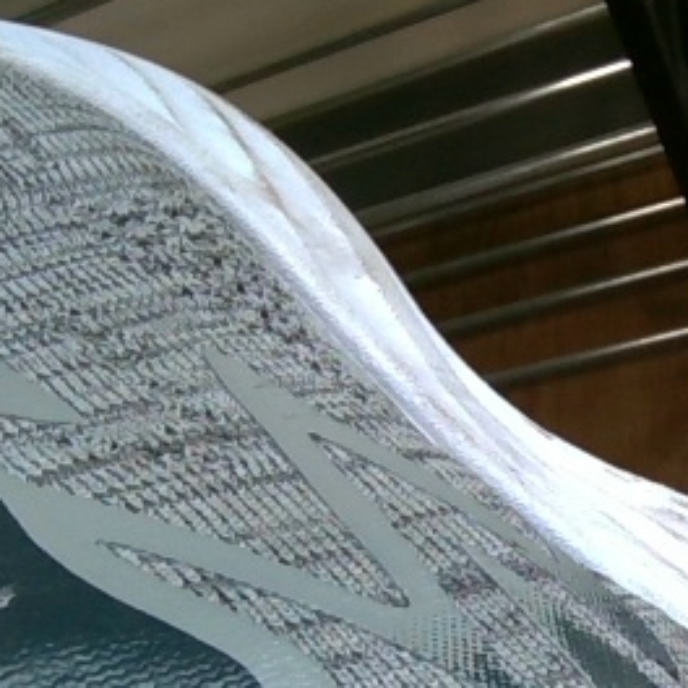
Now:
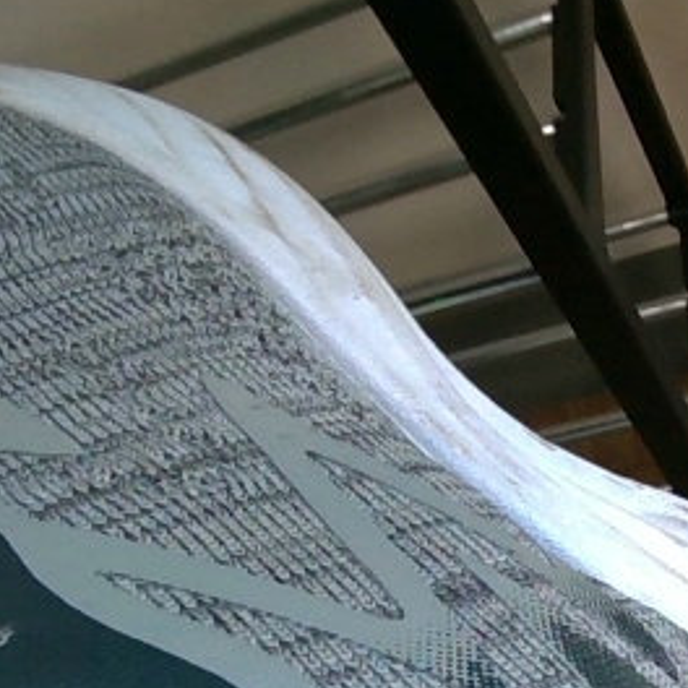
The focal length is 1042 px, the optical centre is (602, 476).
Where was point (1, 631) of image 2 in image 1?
on the gripper
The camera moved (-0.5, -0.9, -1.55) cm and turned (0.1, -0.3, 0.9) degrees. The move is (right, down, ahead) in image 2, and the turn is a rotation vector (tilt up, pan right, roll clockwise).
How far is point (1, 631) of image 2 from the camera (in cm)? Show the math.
In image 1: it moves with the camera, so can't triangulate
Depth by eye ~ 7.8 cm
